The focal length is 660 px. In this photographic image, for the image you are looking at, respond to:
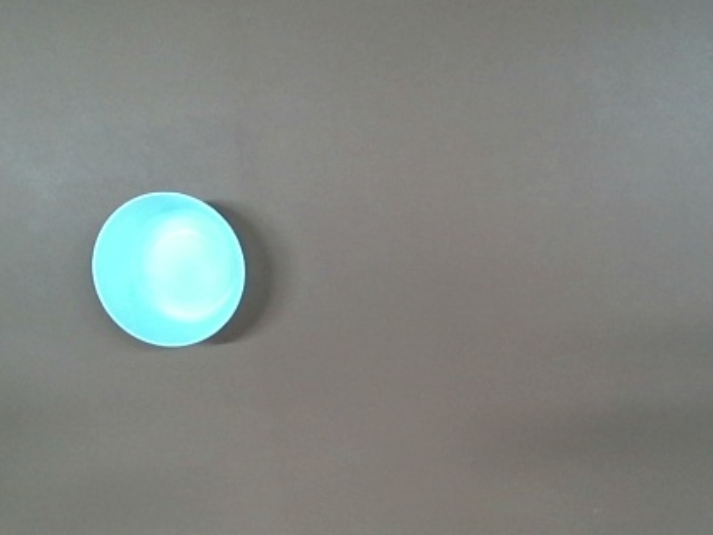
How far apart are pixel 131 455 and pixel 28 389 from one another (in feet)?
0.348

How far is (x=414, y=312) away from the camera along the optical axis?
1.797 feet

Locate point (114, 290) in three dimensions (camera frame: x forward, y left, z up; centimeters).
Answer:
(53.3, 19.3, -1.9)

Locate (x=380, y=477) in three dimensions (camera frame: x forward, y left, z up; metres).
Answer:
(0.560, -0.021, -0.183)

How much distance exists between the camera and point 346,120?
21.25 inches

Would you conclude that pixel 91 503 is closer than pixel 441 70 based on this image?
No

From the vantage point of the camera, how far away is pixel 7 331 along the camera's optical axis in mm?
569

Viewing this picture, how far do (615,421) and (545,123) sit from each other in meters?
0.255

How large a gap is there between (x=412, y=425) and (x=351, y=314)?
10.9 cm

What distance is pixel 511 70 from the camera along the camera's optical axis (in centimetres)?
53.0

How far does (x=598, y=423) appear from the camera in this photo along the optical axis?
1.788 feet

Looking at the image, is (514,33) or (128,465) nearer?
(514,33)

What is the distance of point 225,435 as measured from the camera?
22.23 inches

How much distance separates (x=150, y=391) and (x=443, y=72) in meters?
0.360

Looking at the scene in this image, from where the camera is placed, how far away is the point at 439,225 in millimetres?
542

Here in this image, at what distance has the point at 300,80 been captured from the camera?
540 mm

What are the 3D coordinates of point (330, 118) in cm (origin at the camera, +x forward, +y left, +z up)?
(54.0, 2.0, 11.8)

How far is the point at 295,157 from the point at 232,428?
235 millimetres

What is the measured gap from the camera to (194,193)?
55.1cm

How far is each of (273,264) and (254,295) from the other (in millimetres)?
30
